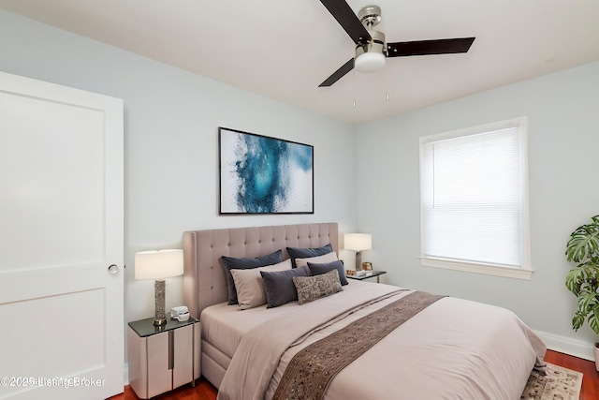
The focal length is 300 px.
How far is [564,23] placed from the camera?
6.97 ft

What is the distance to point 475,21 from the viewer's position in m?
2.08

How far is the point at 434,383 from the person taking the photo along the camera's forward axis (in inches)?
55.6

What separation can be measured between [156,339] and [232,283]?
74 centimetres

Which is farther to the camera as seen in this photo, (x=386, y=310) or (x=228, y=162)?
(x=228, y=162)

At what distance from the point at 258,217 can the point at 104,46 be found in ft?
6.75

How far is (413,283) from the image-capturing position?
398 centimetres

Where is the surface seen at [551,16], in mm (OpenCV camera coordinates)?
(1722, -1252, 2033)

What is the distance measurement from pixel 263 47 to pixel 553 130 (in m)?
2.91

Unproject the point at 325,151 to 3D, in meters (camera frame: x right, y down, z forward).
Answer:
(0.36, -0.68, 4.19)

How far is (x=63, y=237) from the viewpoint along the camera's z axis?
6.82 feet

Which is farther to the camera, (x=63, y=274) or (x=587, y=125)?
(x=587, y=125)

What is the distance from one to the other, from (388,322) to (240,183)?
196 cm

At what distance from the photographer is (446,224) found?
3.71 metres

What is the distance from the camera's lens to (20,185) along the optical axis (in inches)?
76.2

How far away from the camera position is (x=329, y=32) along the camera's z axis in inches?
86.3

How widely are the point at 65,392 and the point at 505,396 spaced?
9.07 feet

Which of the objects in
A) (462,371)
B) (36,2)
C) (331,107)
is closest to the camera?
(462,371)

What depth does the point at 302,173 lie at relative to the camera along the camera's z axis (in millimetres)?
3832

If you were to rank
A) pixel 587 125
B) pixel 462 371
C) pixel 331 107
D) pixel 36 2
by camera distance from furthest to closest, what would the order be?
pixel 331 107 → pixel 587 125 → pixel 36 2 → pixel 462 371

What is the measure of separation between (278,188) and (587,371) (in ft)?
10.8

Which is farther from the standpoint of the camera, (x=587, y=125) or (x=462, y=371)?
(x=587, y=125)

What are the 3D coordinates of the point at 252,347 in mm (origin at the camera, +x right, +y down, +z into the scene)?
(-307, 954, 1935)
